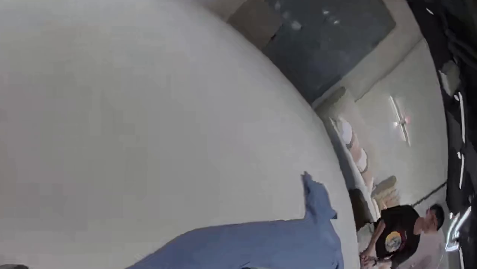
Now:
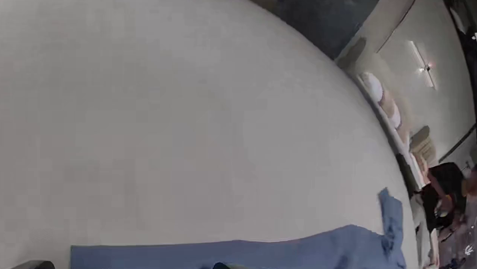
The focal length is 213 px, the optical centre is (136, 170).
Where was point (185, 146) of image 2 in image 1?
[181, 84]
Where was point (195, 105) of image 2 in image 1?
[187, 73]
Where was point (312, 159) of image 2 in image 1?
[250, 120]
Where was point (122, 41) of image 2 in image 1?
[155, 37]
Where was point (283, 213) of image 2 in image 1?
[226, 126]
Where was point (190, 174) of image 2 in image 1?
[183, 92]
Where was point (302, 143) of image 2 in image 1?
[245, 111]
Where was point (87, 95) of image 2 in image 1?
[141, 52]
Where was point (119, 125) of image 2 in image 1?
[155, 67]
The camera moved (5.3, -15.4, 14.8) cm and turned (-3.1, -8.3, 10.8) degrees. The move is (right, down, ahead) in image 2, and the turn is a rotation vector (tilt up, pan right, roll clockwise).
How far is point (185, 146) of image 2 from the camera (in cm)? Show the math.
Match in image 1: (181, 84)
Lens distortion: too large to triangulate
Depth by eye ≈ 15.2 cm
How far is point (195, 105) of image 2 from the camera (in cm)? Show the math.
Match in image 1: (187, 73)
Lens distortion: too large to triangulate
Depth by eye ≈ 17.7 cm
